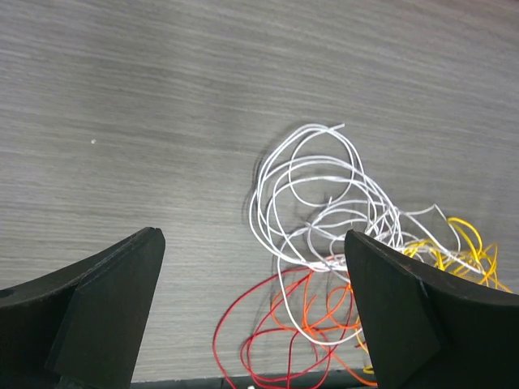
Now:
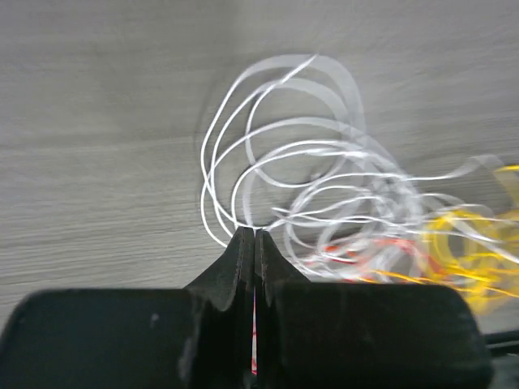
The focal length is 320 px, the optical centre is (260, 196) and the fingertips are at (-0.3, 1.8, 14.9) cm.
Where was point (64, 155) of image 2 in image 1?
[161, 147]
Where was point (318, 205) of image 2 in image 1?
[328, 222]
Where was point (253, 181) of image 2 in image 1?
[287, 195]
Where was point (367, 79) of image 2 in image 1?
[370, 139]
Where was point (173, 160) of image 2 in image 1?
[236, 168]
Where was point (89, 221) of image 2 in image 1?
[158, 204]
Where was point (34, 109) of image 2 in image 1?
[154, 109]
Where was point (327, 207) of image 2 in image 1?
[336, 224]
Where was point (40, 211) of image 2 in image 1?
[124, 187]
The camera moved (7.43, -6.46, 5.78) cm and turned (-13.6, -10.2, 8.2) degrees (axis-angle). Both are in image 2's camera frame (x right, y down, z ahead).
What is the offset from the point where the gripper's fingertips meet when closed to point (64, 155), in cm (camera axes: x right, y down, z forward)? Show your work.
In image 1: (161, 147)
Lens distortion: small
With the camera's turn undone = (161, 147) rotated by (13.6, 10.2, -8.2) degrees = (205, 80)
Shift in x = 205 - 64 = 141 px
Pixels from centre = 205 - 260 = -55 px
Depth = (focal length * move right - pixels from centre * move ahead) / shift = (320 * 7.43 - (-55) * 5.78) / 141 = (2377.6 - (-317.9)) / 141 = 2695.5 / 141 = 19.1 cm
Right of the camera ≈ -11.9 cm
Down from the camera ≈ -2.5 cm
From the fingertips = (right, down, depth) - fingertips = (-11.9, -2.5, 19.1) - (-0.3, 1.8, 14.9) = (-11.6, -4.3, 4.2) cm
Would closing now pinch that exact spot? no
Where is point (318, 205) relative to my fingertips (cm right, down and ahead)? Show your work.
In image 1: (328, 222)
Lens distortion: small
With the camera's turn undone = (328, 222) rotated by (13.6, 10.2, -8.2) degrees = (390, 130)
Shift in y = 130 - 205 = -75 px
Pixels from centre = 130 - 196 = -66 px
Depth = (focal length * move down - pixels from centre * move ahead) / shift = (320 * (-6.46) - (-66) * 5.78) / (-75) = (-2067.2 - (-381.48)) / (-75) = -1685.72 / (-75) = 22.5 cm
Right of the camera = (x - centre x) * depth / focal length = (318 - 260) * 22.5 / 320 = 4.1 cm
Down from the camera = (y - centre y) * depth / focal length = (205 - 196) * 22.5 / 320 = 0.6 cm
From the fingertips = (right, down, depth) - fingertips = (4.1, 0.6, 22.5) - (-0.3, 1.8, 14.9) = (4.4, -1.2, 7.6) cm
Would closing now pinch that exact spot? no
